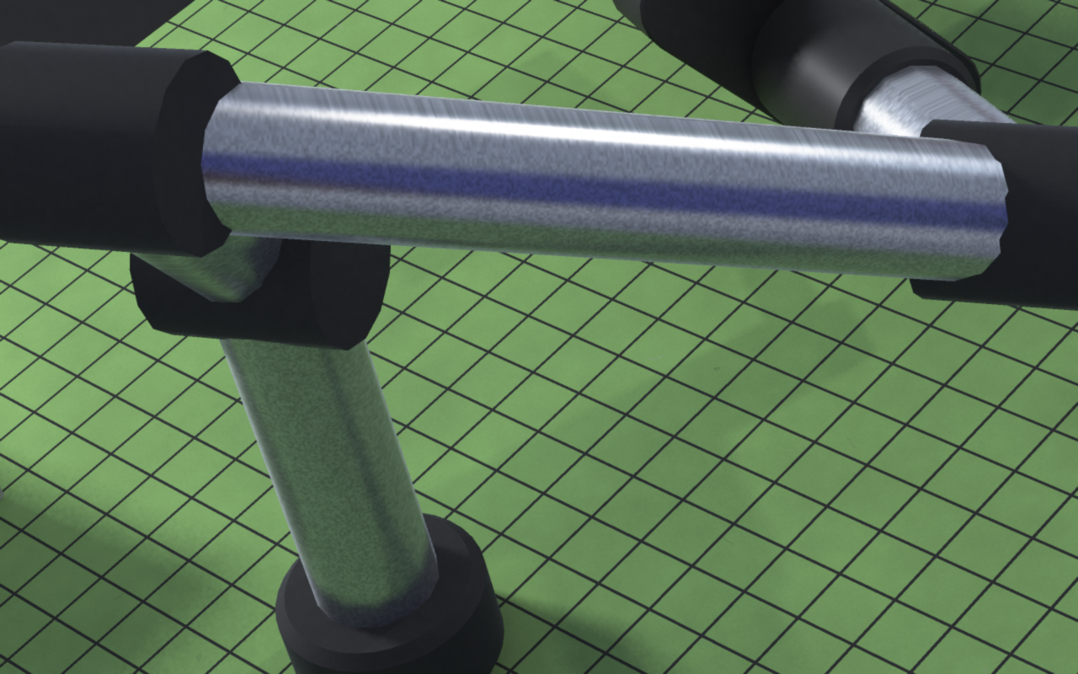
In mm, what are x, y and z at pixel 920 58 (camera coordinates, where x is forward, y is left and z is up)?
(885, -115, 84)

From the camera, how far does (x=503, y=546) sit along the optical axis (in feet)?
3.173

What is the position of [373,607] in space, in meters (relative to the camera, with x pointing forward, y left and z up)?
(0.896, 0.051, -0.083)

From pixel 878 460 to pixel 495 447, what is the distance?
0.133m

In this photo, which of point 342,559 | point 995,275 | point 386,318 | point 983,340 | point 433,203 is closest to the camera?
point 433,203

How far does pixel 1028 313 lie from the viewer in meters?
0.999

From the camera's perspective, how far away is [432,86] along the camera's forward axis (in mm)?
1169

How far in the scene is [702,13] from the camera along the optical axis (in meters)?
0.928

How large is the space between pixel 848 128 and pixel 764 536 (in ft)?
0.467

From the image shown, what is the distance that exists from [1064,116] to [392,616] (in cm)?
33.8

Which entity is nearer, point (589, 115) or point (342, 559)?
point (589, 115)

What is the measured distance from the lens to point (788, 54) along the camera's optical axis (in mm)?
917

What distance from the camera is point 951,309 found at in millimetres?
1008

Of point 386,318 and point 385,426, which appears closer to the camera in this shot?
point 385,426

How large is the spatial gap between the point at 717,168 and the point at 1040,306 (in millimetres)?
113

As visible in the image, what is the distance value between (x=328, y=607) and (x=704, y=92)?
1.032 ft

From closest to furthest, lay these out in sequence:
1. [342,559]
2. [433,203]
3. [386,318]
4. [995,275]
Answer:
1. [433,203]
2. [995,275]
3. [342,559]
4. [386,318]

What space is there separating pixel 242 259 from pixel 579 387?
0.830 feet

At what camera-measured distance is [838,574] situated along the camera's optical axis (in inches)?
36.51

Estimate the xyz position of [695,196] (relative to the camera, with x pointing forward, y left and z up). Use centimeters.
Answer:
(78.0, -4.2, 3.7)

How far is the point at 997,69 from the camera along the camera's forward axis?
3.617 feet

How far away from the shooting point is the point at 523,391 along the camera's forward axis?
3.353 feet

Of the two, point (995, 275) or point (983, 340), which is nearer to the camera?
point (995, 275)
